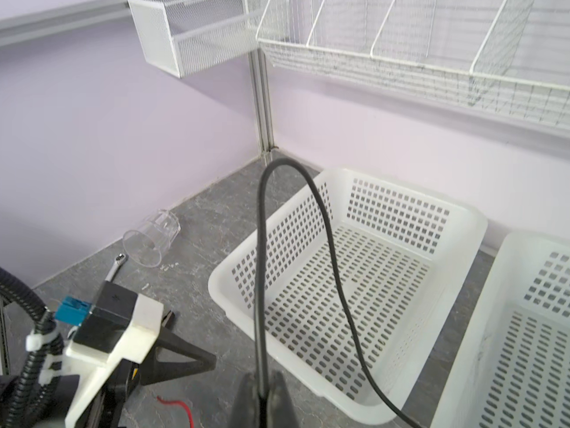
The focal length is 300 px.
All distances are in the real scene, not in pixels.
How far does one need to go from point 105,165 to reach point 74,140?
0.07 metres

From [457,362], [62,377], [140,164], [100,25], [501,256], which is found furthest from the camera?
[140,164]

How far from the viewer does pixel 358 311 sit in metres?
0.46

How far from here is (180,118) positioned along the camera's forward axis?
686mm

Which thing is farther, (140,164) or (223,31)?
(140,164)

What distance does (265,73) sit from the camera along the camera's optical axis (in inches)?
30.84

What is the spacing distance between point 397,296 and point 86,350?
0.42m

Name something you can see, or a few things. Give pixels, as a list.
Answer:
- black cable (258, 287)

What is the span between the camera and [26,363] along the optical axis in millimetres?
168

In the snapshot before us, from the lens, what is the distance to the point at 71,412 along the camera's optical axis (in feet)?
0.61

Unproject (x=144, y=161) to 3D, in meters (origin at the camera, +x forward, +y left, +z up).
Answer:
(0.660, 0.327, 0.114)

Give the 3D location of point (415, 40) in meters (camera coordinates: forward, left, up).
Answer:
(0.495, -0.204, 0.257)

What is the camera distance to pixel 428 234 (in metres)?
0.51

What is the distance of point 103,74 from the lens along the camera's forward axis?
53.9 cm

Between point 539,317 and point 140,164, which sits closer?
point 539,317

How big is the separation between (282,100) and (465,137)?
43.9cm

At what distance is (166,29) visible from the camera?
45.6cm

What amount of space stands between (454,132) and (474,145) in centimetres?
3.6
